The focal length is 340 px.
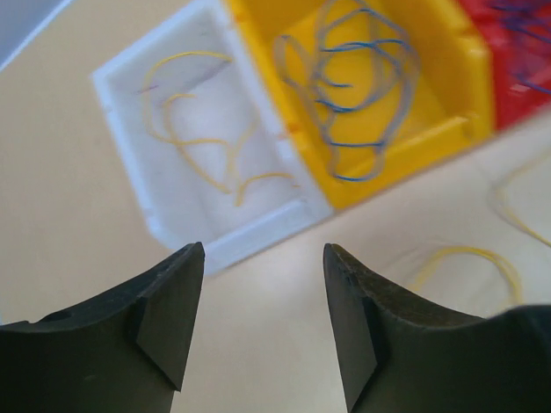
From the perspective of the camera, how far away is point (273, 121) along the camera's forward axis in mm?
224

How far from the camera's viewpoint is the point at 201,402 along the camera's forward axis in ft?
1.032

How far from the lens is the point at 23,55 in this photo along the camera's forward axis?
1.320 feet

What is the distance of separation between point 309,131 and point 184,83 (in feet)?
0.414

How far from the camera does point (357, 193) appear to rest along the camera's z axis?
0.811ft

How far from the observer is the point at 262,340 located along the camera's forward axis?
301mm

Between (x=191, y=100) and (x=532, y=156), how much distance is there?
0.288 m

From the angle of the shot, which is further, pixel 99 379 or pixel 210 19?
pixel 210 19

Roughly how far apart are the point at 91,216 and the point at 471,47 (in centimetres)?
36.2

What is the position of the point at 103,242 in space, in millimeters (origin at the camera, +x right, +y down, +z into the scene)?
(-179, 37, 355)

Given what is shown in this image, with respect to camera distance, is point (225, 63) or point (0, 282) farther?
point (0, 282)

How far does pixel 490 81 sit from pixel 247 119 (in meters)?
0.189

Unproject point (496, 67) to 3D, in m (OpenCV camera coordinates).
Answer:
(0.127, -0.080, 0.196)

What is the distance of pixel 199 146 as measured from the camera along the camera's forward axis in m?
0.325

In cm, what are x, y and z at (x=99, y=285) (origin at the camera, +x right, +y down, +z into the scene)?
(-18.3, 8.2, 35.4)

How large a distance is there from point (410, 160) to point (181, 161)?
0.200 metres

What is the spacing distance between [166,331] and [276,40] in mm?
279

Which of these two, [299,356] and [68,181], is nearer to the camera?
[299,356]

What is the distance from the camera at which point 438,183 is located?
0.872 ft

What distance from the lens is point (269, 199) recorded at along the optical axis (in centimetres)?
30.4

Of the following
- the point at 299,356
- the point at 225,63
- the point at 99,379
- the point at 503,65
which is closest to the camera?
the point at 99,379

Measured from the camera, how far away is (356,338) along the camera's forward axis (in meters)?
0.089

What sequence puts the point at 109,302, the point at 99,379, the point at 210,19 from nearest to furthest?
1. the point at 99,379
2. the point at 109,302
3. the point at 210,19
